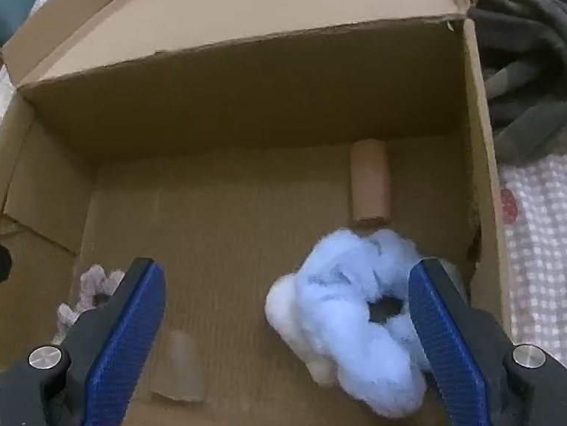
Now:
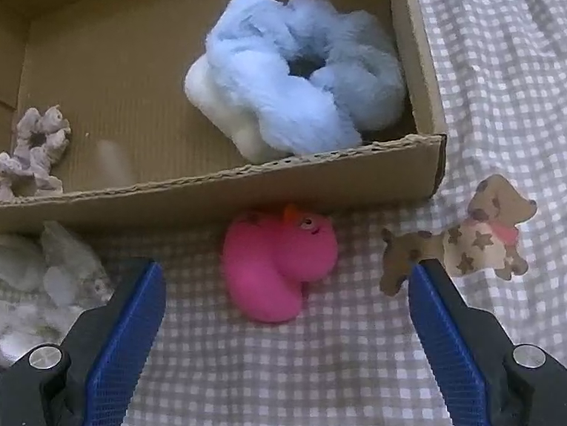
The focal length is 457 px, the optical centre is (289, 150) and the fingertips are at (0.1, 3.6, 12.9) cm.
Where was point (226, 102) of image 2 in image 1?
[309, 343]
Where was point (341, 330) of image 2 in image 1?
out of view
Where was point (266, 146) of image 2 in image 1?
[341, 389]
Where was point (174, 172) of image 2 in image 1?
[246, 379]
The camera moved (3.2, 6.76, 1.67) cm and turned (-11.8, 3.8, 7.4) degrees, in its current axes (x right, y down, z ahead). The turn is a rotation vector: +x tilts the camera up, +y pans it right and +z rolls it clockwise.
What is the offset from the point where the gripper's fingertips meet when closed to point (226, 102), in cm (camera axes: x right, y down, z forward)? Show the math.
Same point in image 1: (309, 343)
Lens distortion: too large to triangulate
Depth by eye ≈ 20.1 cm
Right of the camera = (x − centre x) × depth ÷ focal length = (226 − 289) × 20.1 ÷ 457 = -2.8 cm
Down from the camera = (y − centre y) × depth ÷ focal length = (102 − 150) × 20.1 ÷ 457 = -2.1 cm
Offset = (right, down, depth) − fingertips = (-2.8, -2.1, 20.1) − (0.1, 3.6, 12.9) = (-2.9, -5.7, 7.2) cm
Is that point where the fingertips would close? no
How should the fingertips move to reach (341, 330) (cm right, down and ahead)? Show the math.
Same point in image 1: out of view, so can't triangulate
Depth by eye ≈ 17.6 cm
Right of the camera ≈ 2.1 cm
Down from the camera ≈ 7.3 cm
Offset = (right, down, depth) − fingertips = (2.1, 7.3, 17.6) − (0.1, 3.6, 12.9) = (2.0, 3.7, 4.7) cm
Is that point where the fingertips would close? no
